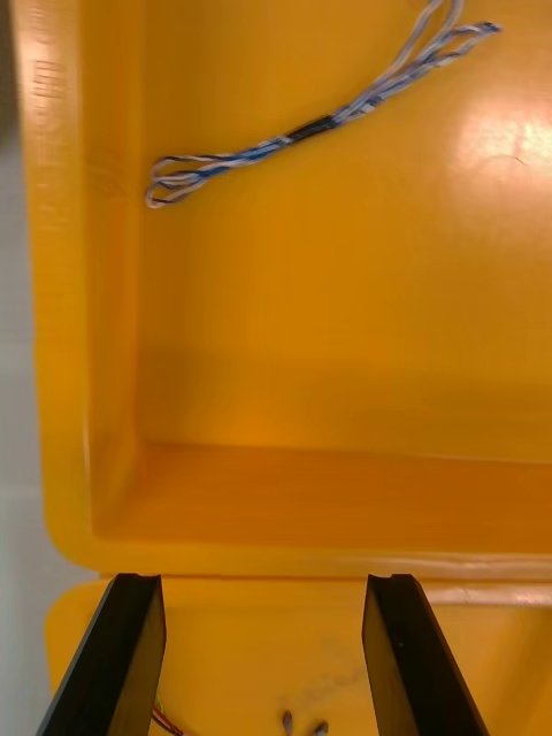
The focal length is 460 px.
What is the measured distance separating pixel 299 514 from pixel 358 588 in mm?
38

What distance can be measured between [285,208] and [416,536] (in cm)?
15.0

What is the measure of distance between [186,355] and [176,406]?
1.06 inches

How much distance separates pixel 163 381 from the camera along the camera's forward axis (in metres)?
0.216

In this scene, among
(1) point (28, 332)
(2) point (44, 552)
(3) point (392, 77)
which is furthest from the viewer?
(2) point (44, 552)

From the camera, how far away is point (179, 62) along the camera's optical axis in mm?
166

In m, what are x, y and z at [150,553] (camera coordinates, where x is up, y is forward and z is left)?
(-0.071, 0.172, 0.044)

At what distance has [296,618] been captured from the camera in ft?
0.924

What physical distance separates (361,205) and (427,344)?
74 millimetres

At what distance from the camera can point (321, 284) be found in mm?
204

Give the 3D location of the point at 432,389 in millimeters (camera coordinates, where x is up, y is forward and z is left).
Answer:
(-11, 229, -84)

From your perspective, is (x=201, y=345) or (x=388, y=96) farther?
(x=201, y=345)

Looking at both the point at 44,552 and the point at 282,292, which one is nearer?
the point at 282,292

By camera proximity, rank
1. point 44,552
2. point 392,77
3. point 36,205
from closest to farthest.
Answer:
point 36,205 → point 392,77 → point 44,552

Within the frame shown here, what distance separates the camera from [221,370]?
21.6 centimetres

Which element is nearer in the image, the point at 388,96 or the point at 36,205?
the point at 36,205

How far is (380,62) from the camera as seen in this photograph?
0.172 metres

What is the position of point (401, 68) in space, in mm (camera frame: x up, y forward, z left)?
(115, 172, -52)

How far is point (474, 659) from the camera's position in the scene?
0.314 metres

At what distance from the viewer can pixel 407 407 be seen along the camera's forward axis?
0.232 m

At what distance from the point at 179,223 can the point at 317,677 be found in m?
0.302

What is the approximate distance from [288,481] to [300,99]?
0.534ft

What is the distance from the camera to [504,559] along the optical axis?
0.621 ft
